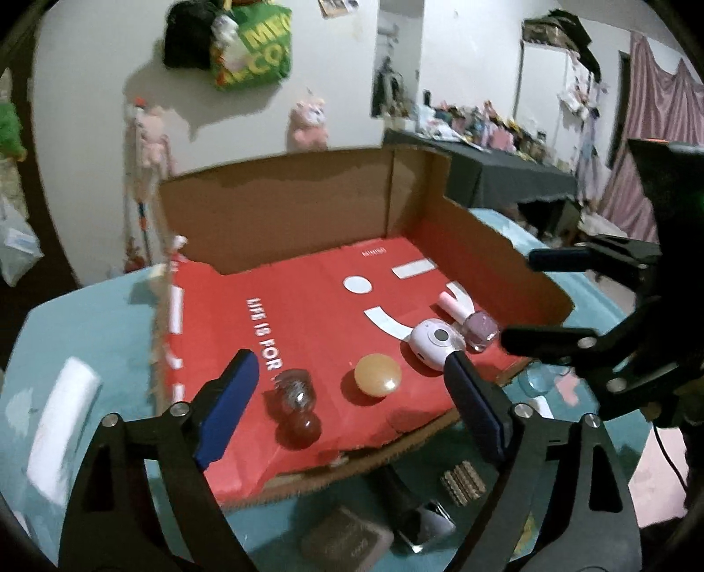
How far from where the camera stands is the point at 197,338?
0.211 metres

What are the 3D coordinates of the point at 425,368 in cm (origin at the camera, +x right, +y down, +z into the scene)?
(6.9, 7.9, 23.1)

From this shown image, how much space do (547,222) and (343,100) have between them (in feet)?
5.054

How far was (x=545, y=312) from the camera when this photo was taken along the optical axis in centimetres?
24.3

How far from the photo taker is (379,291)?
0.312 m

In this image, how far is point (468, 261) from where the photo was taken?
1.103ft

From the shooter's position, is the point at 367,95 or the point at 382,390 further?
the point at 367,95

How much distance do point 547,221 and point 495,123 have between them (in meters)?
0.760

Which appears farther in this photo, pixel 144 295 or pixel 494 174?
pixel 494 174

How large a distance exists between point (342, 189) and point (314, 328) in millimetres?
172

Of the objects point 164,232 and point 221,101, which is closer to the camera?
point 164,232

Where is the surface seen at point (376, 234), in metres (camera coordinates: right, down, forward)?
(0.039, -0.066, 0.387)

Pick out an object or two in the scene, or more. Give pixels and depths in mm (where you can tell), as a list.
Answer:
- teal table (88, 326)
- small bottle (297, 398): 179 mm
- cardboard box (282, 211): 305 mm
- orange round disc (377, 375): 204 mm

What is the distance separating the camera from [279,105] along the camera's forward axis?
1014 millimetres

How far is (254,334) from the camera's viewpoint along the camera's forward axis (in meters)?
0.251

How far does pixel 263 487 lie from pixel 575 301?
462 millimetres

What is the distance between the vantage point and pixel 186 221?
25.4 cm

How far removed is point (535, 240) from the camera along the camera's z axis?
1.469ft
